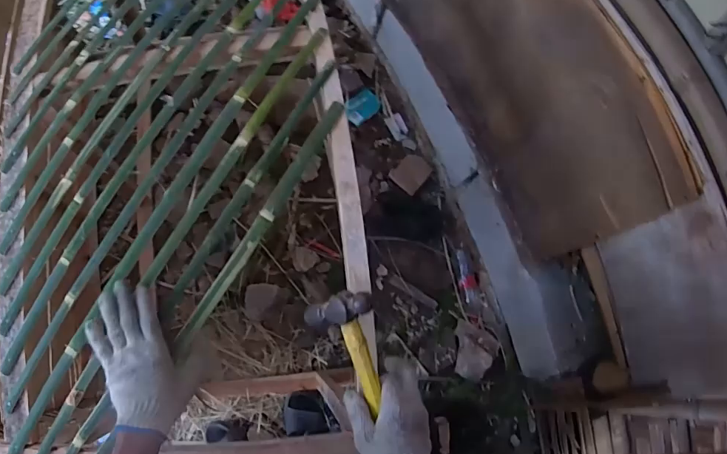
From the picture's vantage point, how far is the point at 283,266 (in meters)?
1.351

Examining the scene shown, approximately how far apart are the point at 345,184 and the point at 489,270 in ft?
2.986

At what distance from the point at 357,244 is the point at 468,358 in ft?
2.807

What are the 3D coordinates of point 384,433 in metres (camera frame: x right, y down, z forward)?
(0.035, 0.233, 0.487)

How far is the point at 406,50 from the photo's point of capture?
1.375 m

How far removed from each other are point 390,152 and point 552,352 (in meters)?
0.812

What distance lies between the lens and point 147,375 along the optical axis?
1.515 ft

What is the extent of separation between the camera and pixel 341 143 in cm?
62.2

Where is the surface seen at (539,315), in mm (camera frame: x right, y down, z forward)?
(528, 240, 1249)

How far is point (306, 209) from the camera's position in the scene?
1417 millimetres

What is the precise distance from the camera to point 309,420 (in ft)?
4.254

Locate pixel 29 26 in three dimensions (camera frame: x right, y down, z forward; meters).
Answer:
(-0.551, -0.379, 0.586)

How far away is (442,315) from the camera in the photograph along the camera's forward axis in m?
1.392

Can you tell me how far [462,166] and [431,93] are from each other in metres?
0.235

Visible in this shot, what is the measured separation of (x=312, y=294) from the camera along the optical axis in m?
1.350

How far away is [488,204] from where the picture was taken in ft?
4.269

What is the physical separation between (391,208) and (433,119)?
0.319 metres
